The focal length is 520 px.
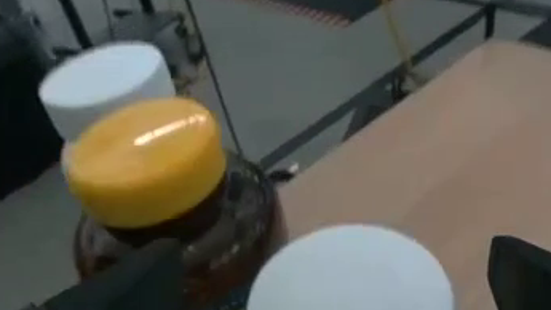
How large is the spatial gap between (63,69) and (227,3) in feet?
10.542

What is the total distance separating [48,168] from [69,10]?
0.985 m

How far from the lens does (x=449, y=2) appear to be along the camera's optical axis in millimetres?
2712

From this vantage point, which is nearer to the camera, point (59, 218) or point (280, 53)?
point (59, 218)

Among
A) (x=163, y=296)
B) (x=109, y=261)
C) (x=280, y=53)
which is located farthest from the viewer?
(x=280, y=53)

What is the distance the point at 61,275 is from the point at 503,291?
73.15 inches

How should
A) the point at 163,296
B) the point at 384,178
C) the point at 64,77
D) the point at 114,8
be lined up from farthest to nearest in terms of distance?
1. the point at 114,8
2. the point at 384,178
3. the point at 64,77
4. the point at 163,296

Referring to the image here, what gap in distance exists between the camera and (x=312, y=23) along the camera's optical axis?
2.841 metres

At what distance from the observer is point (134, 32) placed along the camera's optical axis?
2921 mm

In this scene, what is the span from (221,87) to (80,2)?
153.2 cm

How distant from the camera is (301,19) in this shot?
9.540 ft

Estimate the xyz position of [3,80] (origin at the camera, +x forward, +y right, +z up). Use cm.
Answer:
(204.1, -105.6, 28.8)

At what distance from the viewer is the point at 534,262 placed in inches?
3.48

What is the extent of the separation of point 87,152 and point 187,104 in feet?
0.112

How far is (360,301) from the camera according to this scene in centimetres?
11.6

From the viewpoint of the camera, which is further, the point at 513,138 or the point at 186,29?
the point at 186,29

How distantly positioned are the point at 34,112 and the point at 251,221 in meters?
2.224

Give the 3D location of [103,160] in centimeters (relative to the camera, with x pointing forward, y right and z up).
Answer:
(15.4, -5.1, -0.2)

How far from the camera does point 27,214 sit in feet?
6.766

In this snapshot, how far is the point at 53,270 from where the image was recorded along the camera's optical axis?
177.2 cm

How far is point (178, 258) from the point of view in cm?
10.4

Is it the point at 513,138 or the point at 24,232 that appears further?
the point at 24,232

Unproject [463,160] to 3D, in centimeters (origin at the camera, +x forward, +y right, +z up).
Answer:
(31.4, 11.6, -0.4)
